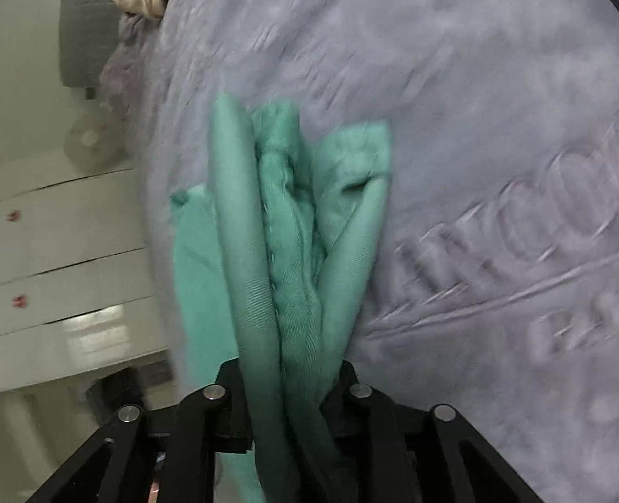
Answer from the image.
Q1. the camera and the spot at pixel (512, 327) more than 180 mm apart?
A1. No

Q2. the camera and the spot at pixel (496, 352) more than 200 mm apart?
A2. No

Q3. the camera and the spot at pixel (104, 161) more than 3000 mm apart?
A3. No

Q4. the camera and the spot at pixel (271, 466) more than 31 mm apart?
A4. Yes

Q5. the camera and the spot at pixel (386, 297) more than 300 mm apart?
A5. No

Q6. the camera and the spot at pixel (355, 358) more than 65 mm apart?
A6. Yes

